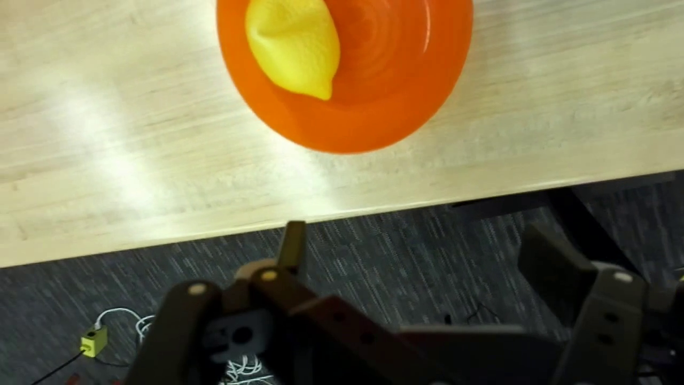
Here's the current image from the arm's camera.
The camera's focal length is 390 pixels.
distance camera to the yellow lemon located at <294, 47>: 0.187 m.
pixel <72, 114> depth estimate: 0.287 m.
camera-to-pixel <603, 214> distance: 1.243 m.
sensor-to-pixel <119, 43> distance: 0.259 m.
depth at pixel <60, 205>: 0.323 m.
